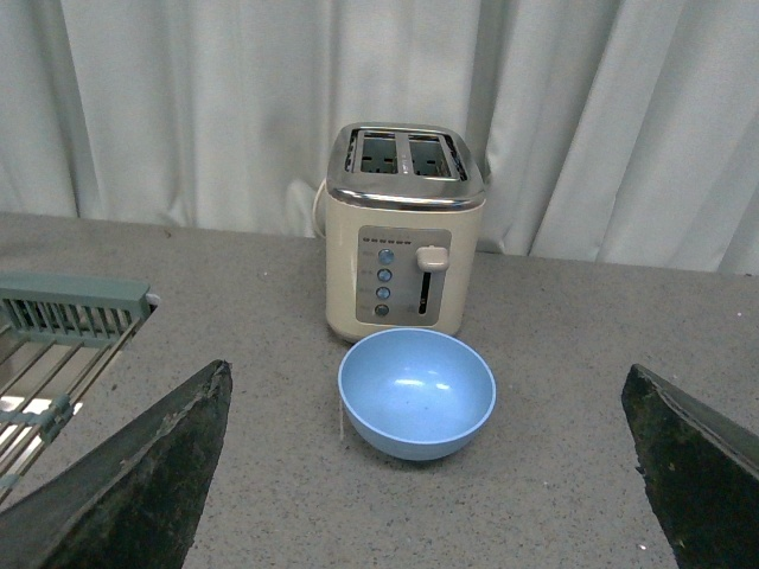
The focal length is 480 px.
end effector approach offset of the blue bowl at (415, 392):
270 mm
